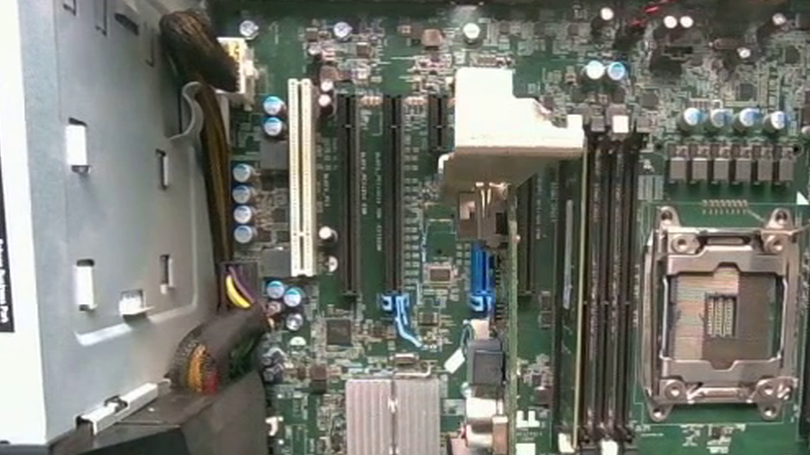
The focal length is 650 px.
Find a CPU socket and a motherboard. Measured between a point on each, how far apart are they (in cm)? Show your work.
CPU socket: at (722, 287), depth ≈ 30.6 cm
Motherboard: at (696, 336), depth ≈ 30.8 cm
Offset in the image plane ≈ 2.6 cm
Depth offset = 30.8 − 30.6 = 0.2 cm
Distance = √(offset in the image plane² + depth offset²) = √(2.6² + 0.2²) = 2.6 cm
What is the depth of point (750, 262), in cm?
30.2
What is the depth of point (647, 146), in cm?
28.8
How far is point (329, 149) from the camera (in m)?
0.29
